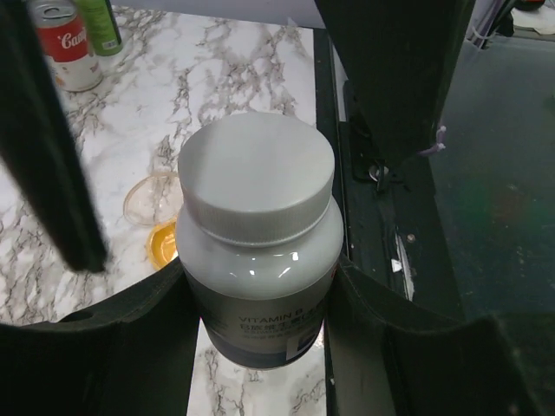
how wide is the white cap, more than 5 centimeters?
A: No
B: Yes
=> A: No
How wide is the white pill bottle @ (x=258, y=231), so I know how far to open the claw?
A: 13.0 centimeters
B: 4.7 centimeters
C: 7.8 centimeters
=> B: 4.7 centimeters
Which one is farther, camera-wise: the green bottle @ (x=97, y=15) or the white pill bottle @ (x=258, y=231)?
A: the green bottle
B: the white pill bottle
=> A: the green bottle
